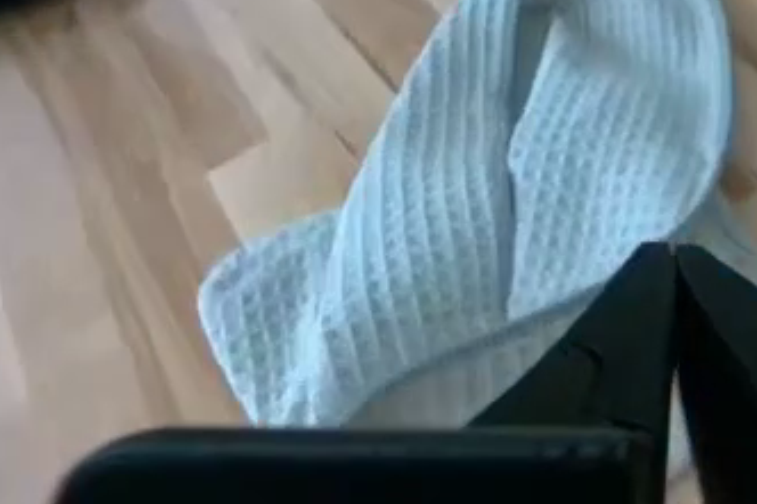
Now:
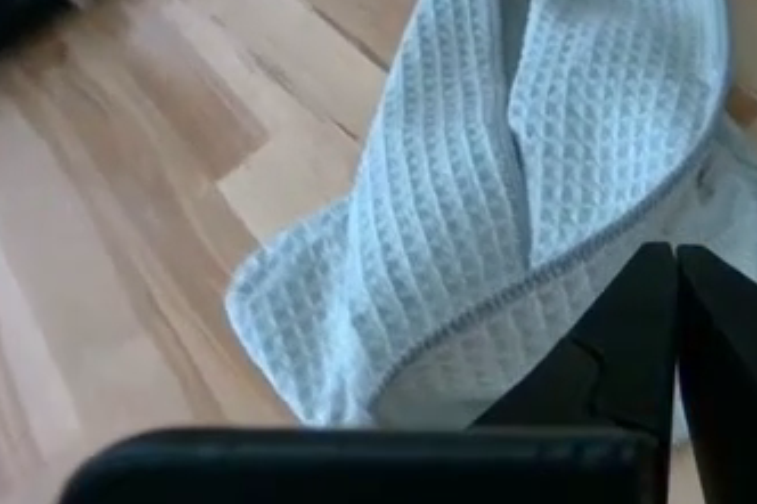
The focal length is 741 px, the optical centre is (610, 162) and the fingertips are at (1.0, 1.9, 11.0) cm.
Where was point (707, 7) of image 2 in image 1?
[715, 81]
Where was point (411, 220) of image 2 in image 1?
[398, 243]
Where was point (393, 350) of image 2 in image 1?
[361, 374]
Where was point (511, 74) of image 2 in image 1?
[516, 115]
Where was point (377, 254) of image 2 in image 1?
[359, 271]
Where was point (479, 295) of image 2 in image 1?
[454, 330]
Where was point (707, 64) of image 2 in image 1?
[708, 137]
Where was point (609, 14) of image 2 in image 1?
[620, 72]
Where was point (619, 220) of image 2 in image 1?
[600, 277]
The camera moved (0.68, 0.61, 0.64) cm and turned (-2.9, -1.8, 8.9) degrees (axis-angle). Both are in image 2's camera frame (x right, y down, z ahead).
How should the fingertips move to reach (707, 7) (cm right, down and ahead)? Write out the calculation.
Match in image 1: (715, 81)
Lens distortion: small
Without the rotation = (715, 81) rotated by (2.9, 1.8, -8.9) degrees = (723, 25)
Shift in y = 25 - 7 = 18 px
Pixels from centre = 25 - 162 = -137 px
Depth = (focal length × move down - pixels from centre × move ahead) / shift = (741 × 0.61 - (-137) × 0.64) / 18 = (452.01 - (-87.68)) / 18 = 539.69 / 18 = 30.0 cm
Right of the camera = (x - centre x) × depth / focal length = (707 - 610) × 30.0 / 741 = 3.9 cm
Down from the camera = (y - centre y) × depth / focal length = (7 - 162) × 30.0 / 741 = -6.3 cm
Offset = (right, down, depth) - fingertips = (3.9, -6.3, 30.0) - (1.0, 1.9, 11.0) = (2.9, -8.2, 19.0) cm
If I closed now, would that point be between the fingertips? no
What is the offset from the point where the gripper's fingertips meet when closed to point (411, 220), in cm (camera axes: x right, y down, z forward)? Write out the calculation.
Match in image 1: (398, 243)
Lens distortion: small
Without the rotation = (398, 243) rotated by (2.9, 1.8, -8.9) degrees = (436, 234)
Shift in x = 436 - 411 = 25 px
Pixels from centre = 436 - 610 = -174 px
Depth = (focal length × move right - pixels from centre × move ahead) / shift = (741 × 0.68 - (-174) × 0.64) / 25 = (503.88 - (-111.36)) / 25 = 615.24 / 25 = 24.6 cm
Right of the camera = (x - centre x) × depth / focal length = (411 - 610) × 24.6 / 741 = -6.6 cm
Down from the camera = (y - centre y) × depth / focal length = (220 - 162) × 24.6 / 741 = 1.9 cm
Offset = (right, down, depth) - fingertips = (-6.6, 1.9, 24.6) - (1.0, 1.9, 11.0) = (-7.6, 0.0, 13.6) cm
If I closed now, would that point be between the fingertips? no
